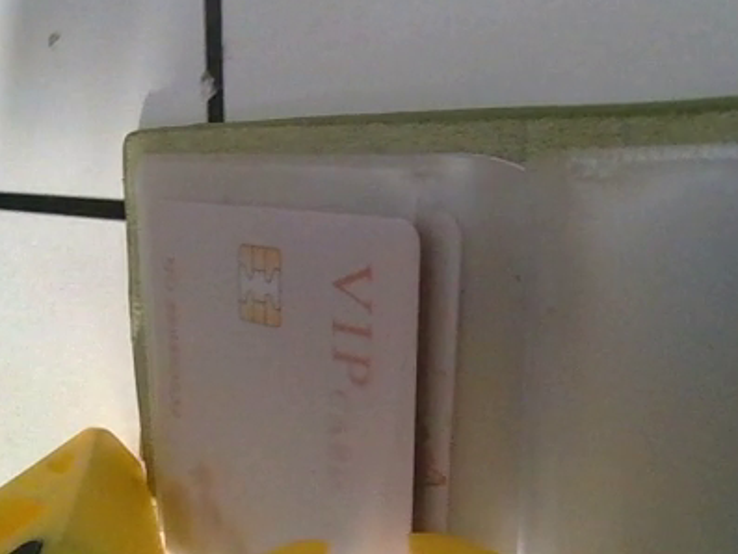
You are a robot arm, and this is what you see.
| lens-to-surface at [58, 123] distance | 140 mm |
| front-most of the surface at [530, 478], the surface at [39, 214] | The surface at [530, 478] |
| larger camera distance the surface at [445, 517] or the surface at [733, 157] | The surface at [445, 517] |
| distance from camera to the surface at [556, 527] | 89 mm |
| the surface at [699, 205] distance from lens | 76 mm |
